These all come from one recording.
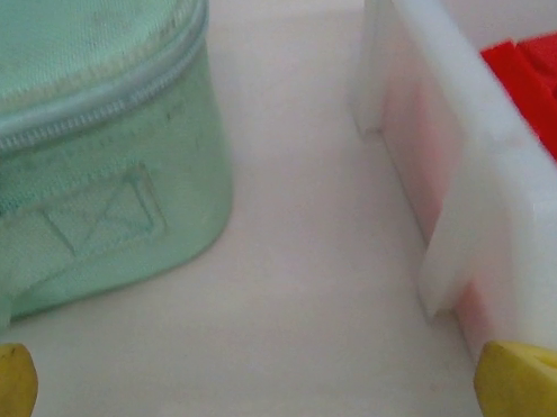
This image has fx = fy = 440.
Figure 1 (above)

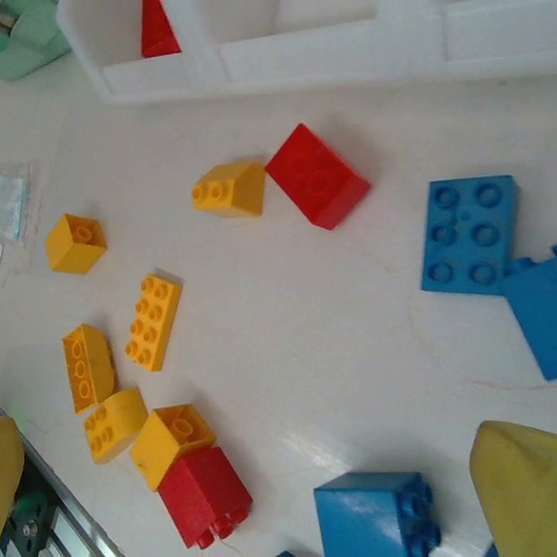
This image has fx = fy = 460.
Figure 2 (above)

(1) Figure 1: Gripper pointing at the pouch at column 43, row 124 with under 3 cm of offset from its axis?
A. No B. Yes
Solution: A
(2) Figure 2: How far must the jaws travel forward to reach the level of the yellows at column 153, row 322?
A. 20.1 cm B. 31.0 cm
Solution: A
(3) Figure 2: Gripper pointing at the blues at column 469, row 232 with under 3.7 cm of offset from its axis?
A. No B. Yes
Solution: A
